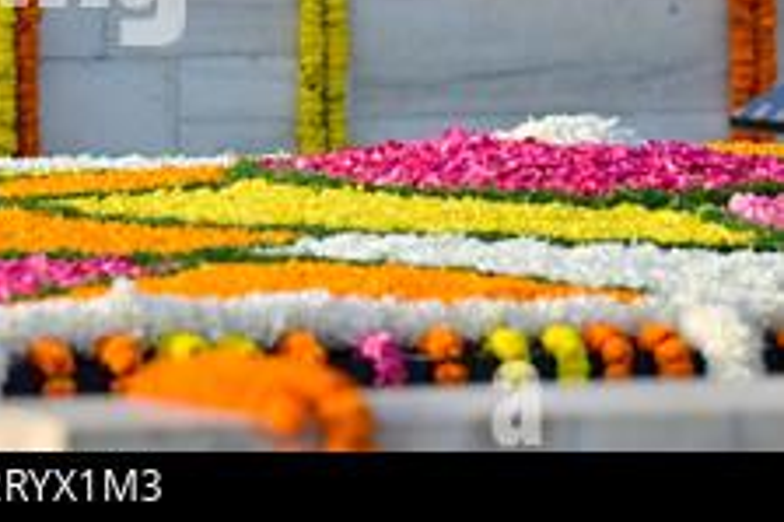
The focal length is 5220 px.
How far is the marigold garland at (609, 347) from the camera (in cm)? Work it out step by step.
Opposite edges: (609, 324), (609, 379)
Real span: about 7.4 cm
Span in the image = 379 - 324 = 55 px
Distance from the camera = focal length * real span / span in the image = 5220 * 7.4 / 55 = 702.3 cm
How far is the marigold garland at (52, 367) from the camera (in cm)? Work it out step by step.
Opposite edges: (51, 338), (51, 397)
Real span: about 7.4 cm
Span in the image = 397 - 338 = 59 px
Distance from the camera = focal length * real span / span in the image = 5220 * 7.4 / 59 = 654.7 cm
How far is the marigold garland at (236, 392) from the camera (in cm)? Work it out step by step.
Opposite edges: (127, 378), (374, 442)
Real span: about 29.8 cm
Span in the image = sqrt((374 - 127)^2 + (442 - 378)^2) = 255 px
Distance from the camera = focal length * real span / span in the image = 5220 * 29.8 / 255 = 610.0 cm
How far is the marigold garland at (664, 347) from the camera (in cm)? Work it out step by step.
Opposite edges: (649, 323), (686, 378)
Real span: about 9.0 cm
Span in the image = sqrt((686 - 649)^2 + (378 - 323)^2) = 66 px
Distance from the camera = focal length * real span / span in the image = 5220 * 9.0 / 66 = 711.8 cm
